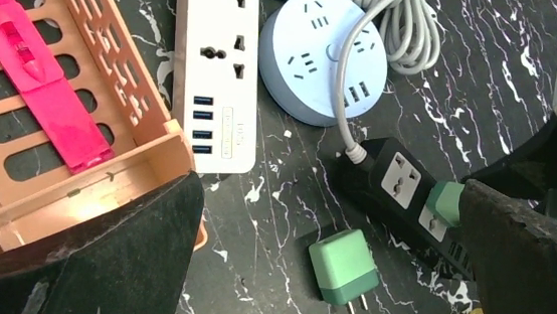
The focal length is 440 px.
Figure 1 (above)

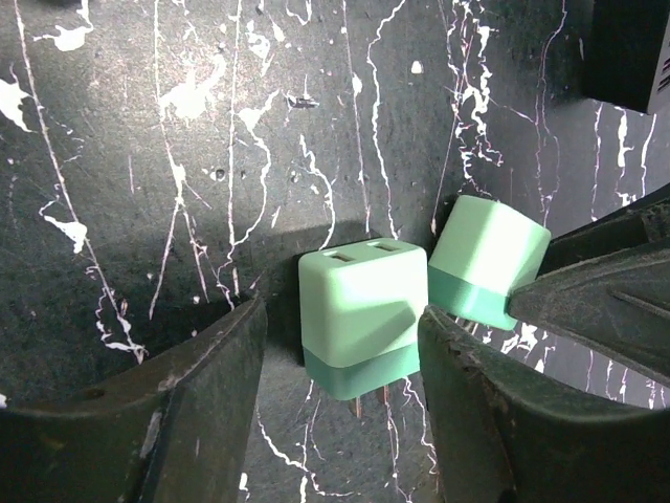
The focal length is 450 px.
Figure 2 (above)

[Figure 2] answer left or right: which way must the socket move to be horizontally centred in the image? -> left
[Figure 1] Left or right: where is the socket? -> right
